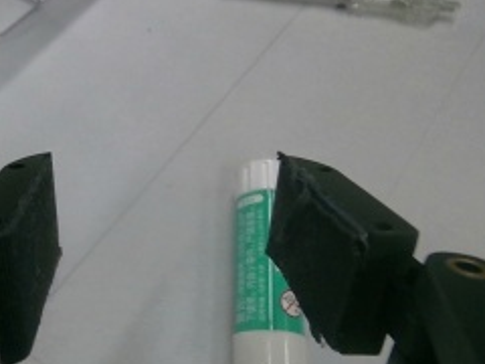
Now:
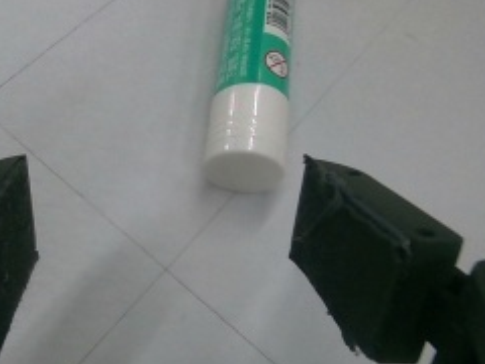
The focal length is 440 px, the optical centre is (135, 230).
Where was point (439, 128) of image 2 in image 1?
hidden
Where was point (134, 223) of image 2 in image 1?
out of view
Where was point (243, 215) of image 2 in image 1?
out of view
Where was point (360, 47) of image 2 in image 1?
hidden
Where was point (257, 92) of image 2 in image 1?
[277, 338]
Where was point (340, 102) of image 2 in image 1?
hidden
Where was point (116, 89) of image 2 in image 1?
[141, 310]
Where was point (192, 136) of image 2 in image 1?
[217, 354]
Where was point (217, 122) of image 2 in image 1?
out of view
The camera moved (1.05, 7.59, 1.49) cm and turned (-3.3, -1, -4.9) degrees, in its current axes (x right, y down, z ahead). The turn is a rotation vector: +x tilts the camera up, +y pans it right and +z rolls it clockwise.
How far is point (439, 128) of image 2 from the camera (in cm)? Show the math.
Match in image 1: hidden, so can't triangulate
Depth by eye ≈ 16.3 cm
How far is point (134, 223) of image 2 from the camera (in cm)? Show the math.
Match in image 1: out of view, so can't triangulate
Depth by eye ≈ 14.7 cm
